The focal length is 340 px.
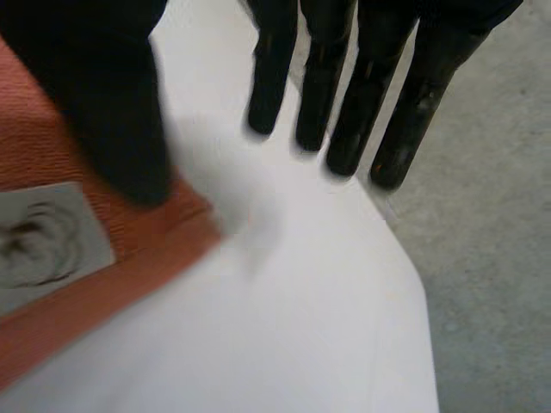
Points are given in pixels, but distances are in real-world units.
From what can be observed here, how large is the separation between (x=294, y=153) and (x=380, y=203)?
9.81 inches

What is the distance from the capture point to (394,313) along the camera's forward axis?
0.370 m

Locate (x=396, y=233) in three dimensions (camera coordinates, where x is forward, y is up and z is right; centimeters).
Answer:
(56.2, -5.0, 20.6)

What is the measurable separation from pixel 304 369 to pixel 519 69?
18.51 inches

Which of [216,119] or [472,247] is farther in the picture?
[472,247]

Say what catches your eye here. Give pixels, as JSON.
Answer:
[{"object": "pale sewn label", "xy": [43, 242]}]

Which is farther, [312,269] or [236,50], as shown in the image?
[236,50]

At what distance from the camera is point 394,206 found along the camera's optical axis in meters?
0.549

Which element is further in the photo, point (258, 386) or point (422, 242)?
point (422, 242)

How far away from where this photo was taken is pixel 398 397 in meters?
0.283

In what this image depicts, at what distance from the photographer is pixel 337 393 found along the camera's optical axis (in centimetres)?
21.2

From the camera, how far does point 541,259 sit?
0.502 metres

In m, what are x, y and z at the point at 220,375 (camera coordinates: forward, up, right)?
(0.150, -0.077, -0.023)

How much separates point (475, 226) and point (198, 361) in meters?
0.509

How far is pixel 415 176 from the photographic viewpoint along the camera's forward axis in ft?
1.718

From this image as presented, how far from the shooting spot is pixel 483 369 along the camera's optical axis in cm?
59.6

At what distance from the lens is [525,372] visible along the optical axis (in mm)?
571

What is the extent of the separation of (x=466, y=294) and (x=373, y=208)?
8.61 inches
